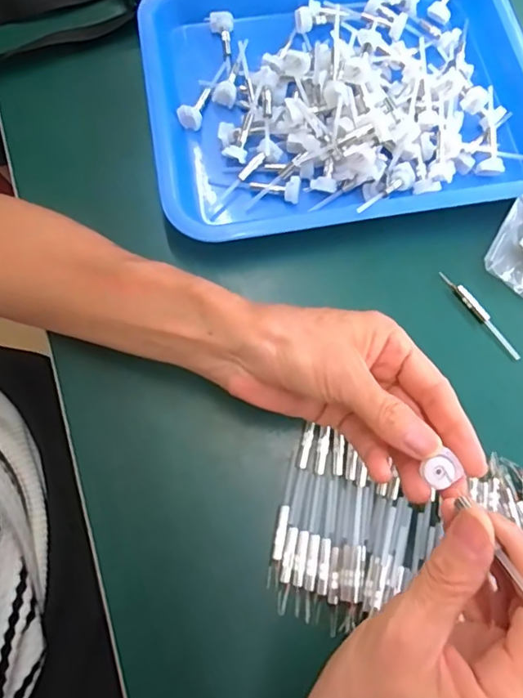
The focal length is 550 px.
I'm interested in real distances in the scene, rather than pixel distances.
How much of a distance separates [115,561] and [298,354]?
0.547 feet

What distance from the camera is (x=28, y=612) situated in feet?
1.29

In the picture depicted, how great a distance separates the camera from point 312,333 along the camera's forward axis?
0.27 meters

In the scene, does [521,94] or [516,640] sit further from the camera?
[521,94]

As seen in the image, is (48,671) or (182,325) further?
(48,671)

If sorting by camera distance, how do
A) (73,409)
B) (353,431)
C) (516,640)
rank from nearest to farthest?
(516,640) → (353,431) → (73,409)

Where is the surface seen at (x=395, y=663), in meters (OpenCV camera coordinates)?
(0.051, 0.117, 0.218)

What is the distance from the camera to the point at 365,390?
0.26 metres

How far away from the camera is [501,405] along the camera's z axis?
0.35 m

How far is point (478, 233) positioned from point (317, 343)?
0.536ft

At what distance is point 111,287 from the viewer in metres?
0.30

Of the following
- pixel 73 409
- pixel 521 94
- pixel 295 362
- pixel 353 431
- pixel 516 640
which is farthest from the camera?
pixel 521 94

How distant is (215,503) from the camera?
13.00 inches

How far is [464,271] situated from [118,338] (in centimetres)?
22.9

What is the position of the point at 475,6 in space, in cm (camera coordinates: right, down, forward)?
(17.3, -27.7, 40.7)

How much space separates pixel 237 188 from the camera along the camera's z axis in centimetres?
37.6

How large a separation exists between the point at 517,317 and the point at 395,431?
0.509ft

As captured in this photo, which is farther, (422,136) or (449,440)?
(422,136)

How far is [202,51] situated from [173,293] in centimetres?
23.4

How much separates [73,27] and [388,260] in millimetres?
310

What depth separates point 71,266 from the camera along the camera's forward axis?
306 mm

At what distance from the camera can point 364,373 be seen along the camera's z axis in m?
0.27

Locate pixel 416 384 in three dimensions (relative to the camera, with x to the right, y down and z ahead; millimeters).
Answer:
(80, 17, 281)
